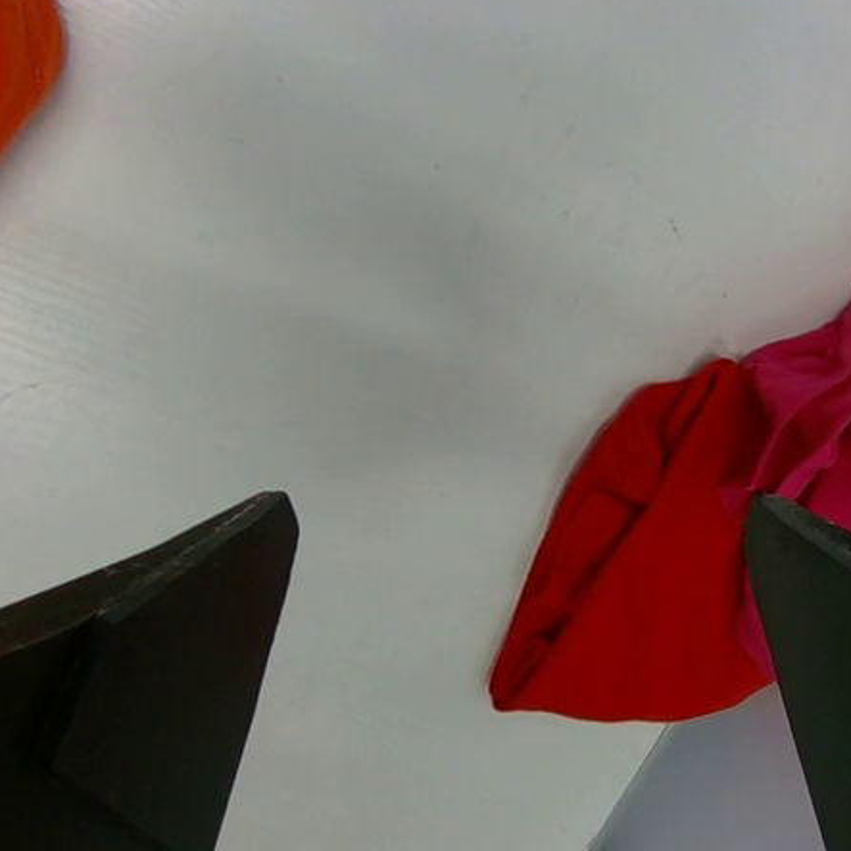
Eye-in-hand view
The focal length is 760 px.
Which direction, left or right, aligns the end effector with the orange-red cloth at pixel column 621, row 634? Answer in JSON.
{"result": "right"}
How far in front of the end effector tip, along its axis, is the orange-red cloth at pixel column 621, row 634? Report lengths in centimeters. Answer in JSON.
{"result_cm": 7.4}
